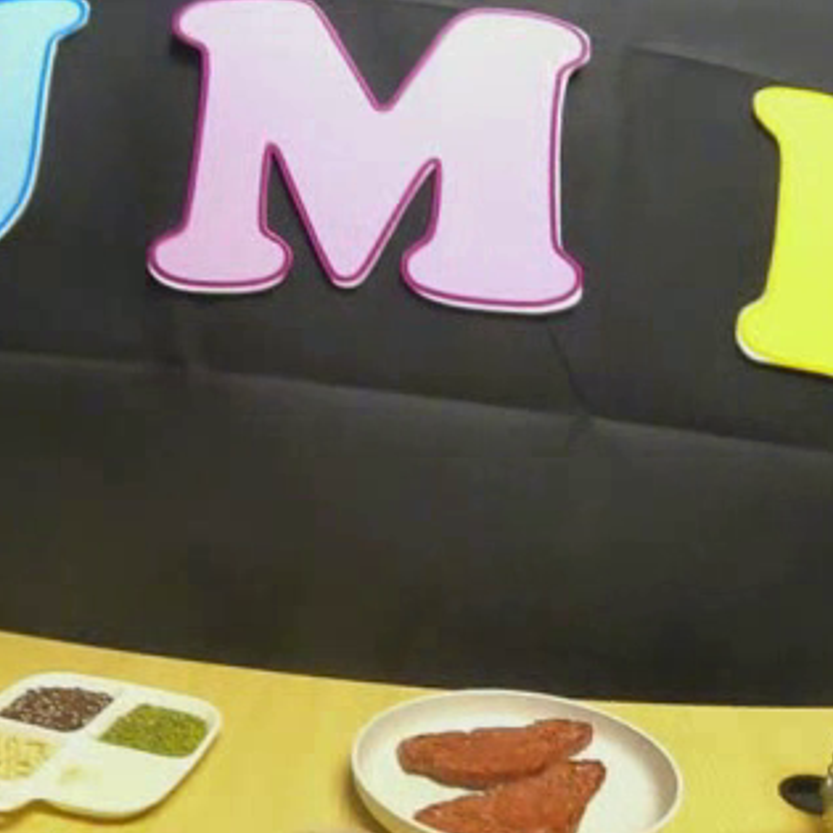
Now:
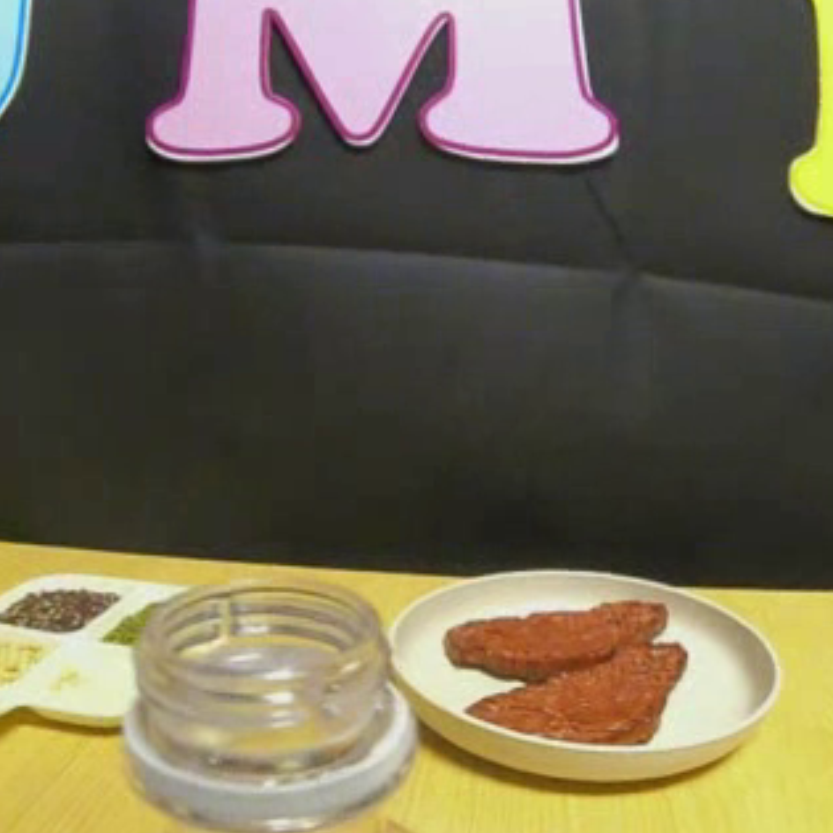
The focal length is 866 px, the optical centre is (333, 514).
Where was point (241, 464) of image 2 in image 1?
[218, 570]
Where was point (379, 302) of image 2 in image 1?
[352, 433]
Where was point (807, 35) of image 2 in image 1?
[770, 181]
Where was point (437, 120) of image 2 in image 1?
[418, 266]
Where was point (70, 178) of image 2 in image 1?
[73, 292]
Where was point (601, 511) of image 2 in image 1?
[539, 627]
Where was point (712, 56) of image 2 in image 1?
[679, 202]
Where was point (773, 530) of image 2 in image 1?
[696, 644]
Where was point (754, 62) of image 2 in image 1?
[718, 208]
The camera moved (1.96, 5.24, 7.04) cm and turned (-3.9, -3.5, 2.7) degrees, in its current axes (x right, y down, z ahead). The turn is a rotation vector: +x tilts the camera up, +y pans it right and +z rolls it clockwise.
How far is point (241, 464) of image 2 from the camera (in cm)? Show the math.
In image 1: (218, 570)
Lens distortion: too large to triangulate
Depth by eye ≈ 65.0 cm
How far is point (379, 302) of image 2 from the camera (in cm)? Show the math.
In image 1: (352, 433)
Lens distortion: too large to triangulate
Depth by eye ≈ 60.2 cm
